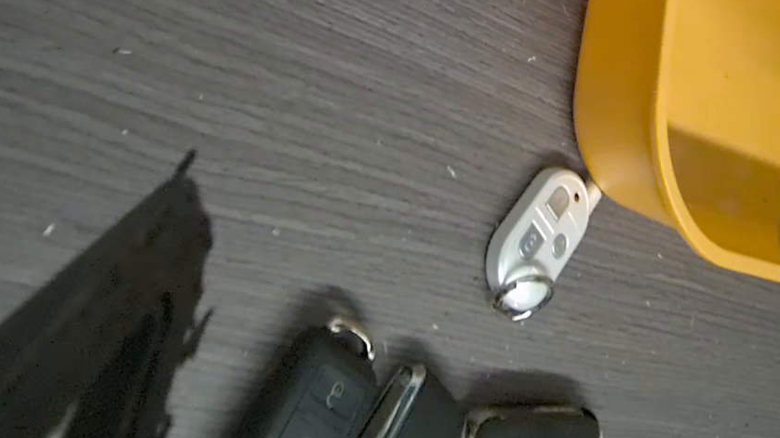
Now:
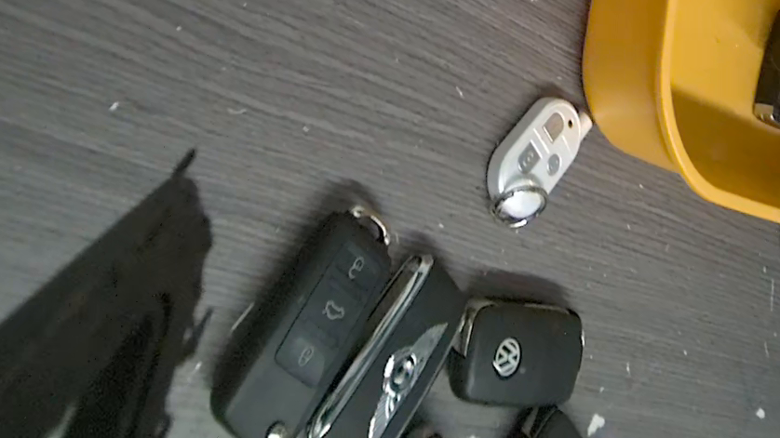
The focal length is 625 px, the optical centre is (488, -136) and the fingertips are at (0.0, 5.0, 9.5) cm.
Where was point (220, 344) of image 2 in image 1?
out of view
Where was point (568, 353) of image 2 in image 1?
out of view
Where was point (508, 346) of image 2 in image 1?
out of view
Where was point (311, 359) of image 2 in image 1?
out of view
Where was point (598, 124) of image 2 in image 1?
[605, 191]
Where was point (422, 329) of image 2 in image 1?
out of view
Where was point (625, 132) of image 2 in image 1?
[627, 189]
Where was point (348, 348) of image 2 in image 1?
out of view
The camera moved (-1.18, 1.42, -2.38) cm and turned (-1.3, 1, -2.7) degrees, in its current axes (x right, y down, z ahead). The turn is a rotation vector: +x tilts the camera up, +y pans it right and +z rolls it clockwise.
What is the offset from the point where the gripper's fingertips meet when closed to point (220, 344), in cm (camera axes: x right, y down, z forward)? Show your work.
Same point in image 1: out of view, so can't triangulate
Estimated depth ≈ 20.8 cm
Right of the camera ≈ -9.0 cm
Down from the camera ≈ 15.0 cm
From the fingertips = (right, down, depth) - fingertips = (-9.0, 15.0, 20.8) - (0.0, 5.0, 9.5) = (-9.0, 10.0, 11.3) cm
Between the fingers? no
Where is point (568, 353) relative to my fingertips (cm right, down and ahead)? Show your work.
Same point in image 1: out of view, so can't triangulate
Estimated depth ≈ 27.0 cm
Right of the camera ≈ 3.4 cm
Down from the camera ≈ 19.9 cm
From the fingertips = (right, down, depth) - fingertips = (3.4, 19.9, 27.0) - (0.0, 5.0, 9.5) = (3.4, 14.9, 17.5) cm
Between the fingers? no
